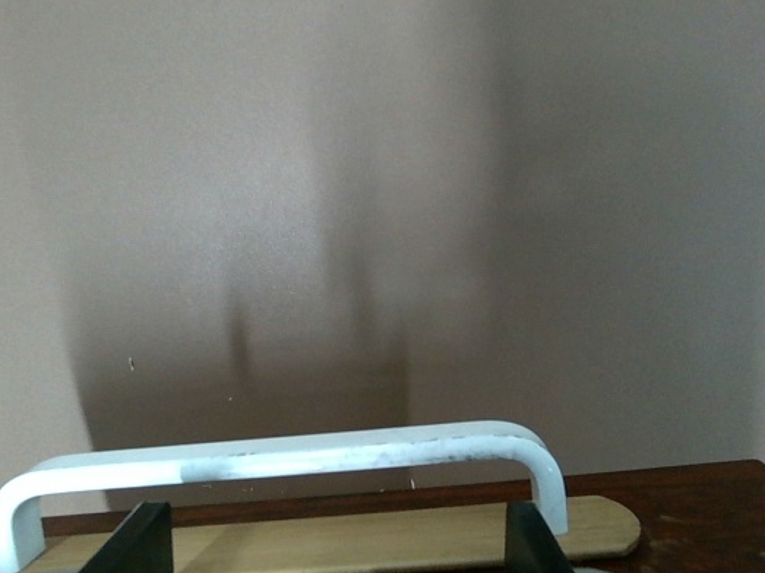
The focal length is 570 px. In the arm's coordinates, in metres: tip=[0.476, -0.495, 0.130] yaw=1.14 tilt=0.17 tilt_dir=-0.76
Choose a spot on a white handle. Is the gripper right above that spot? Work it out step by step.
White handle: at (16, 538)
Spot straight below the gripper: (369, 357)
Gap right in the image ≈ -0.105 m
Gap up in the image ≈ -0.014 m
Image right, in the arm's axes = (cos(yaw), sin(yaw)) = (cos(1.14), sin(1.14)) = (0.418, 0.909)
Image up, in the arm's axes = (-sin(yaw), cos(yaw)) = (-0.909, 0.418)
Move = gap right * image right + gap up * image up = -0.105 * (0.418, 0.909) + (-0.014) * (-0.909, 0.418) = (-0.031, -0.101) m
Target = tip + move = (0.476, -0.495) + (-0.031, -0.101) = (0.445, -0.596) m
Distance to move = sqrt((-0.031)^2 + (-0.101)^2) = 0.106 m
Lined up (within 0.02 m)? 0.106 >= 0.02, so no
